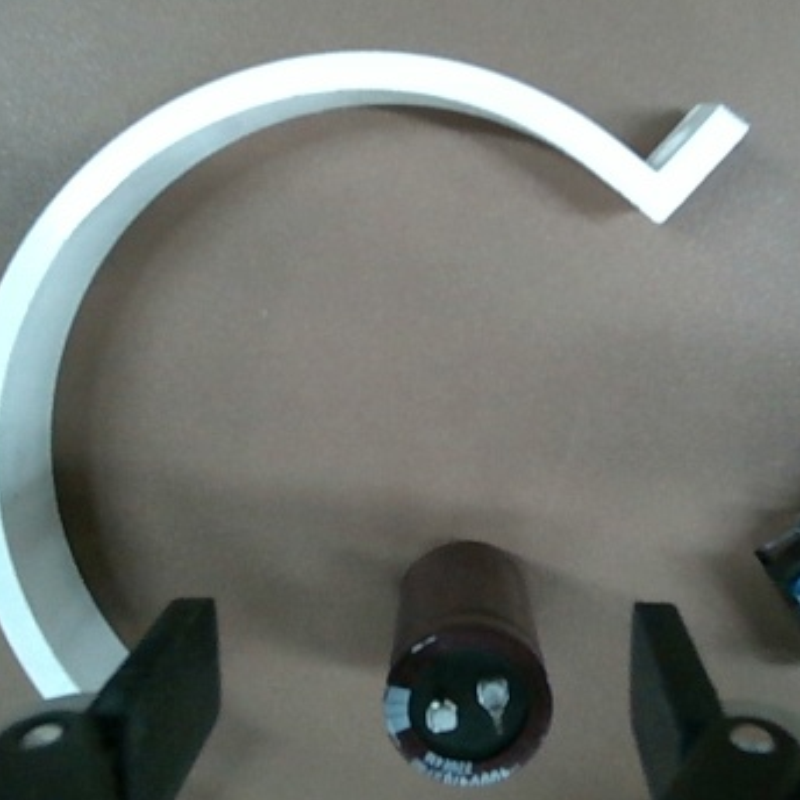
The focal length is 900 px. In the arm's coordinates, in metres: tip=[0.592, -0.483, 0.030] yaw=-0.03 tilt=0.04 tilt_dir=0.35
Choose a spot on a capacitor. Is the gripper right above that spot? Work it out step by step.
Capacitor: at (466, 694)
Going straight down, the gripper lands at: (422, 669)
Gap right in the picture ~ 0.008 m
Gap up in the picture ~ 0.002 m
Picture right, in the arm's axes = (cos(yaw), sin(yaw)) = (cos(-0.03), sin(-0.03)) = (1.000, -0.030)
Picture up, in the arm's axes = (-sin(yaw), cos(yaw)) = (0.030, 1.000)
Move = gap right * picture right + gap up * picture up = 0.008 * (1.000, -0.030) + 0.002 * (0.030, 1.000) = (0.008, 0.002) m
New position = tip + move = (0.592, -0.483) + (0.008, 0.002) = (0.600, -0.481) m
Length of the move = sqrt(0.008**2 + 0.002**2) = 0.008 m
Lined up (within 0.02 m)? 0.008 < 0.02, so yes
